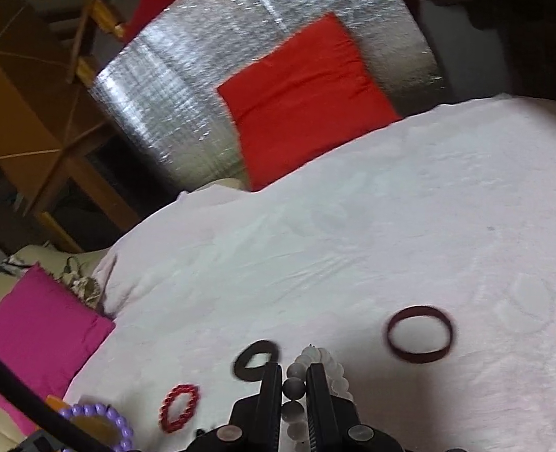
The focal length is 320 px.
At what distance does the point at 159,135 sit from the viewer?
1.056 meters

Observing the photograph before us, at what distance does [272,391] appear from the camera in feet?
0.315

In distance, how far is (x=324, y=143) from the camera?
0.720 meters

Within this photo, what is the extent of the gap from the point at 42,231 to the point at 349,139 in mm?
1286

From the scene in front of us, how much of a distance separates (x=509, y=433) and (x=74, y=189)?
1246 millimetres

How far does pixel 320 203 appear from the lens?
1.515ft

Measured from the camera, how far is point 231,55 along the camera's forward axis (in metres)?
0.864

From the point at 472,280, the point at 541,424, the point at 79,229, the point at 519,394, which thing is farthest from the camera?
the point at 79,229

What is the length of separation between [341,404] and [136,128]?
46.14 inches

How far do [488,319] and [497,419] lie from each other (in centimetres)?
7.5

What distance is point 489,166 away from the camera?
1.003 ft

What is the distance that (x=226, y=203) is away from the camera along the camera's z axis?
2.269 feet

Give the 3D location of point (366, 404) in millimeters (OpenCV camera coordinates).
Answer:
(61, 120, 187)

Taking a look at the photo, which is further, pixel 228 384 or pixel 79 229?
pixel 79 229

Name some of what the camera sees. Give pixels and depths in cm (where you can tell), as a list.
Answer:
- magenta cushion (41, 333): 57.9 cm
- purple bracelet (101, 434)
- maroon bangle (420, 335)
- white bead bracelet (296, 392)

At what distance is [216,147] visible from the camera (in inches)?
42.00

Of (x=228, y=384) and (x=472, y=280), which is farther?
(x=228, y=384)

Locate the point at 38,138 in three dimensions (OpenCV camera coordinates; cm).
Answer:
(-83.0, -35.5, 85.6)
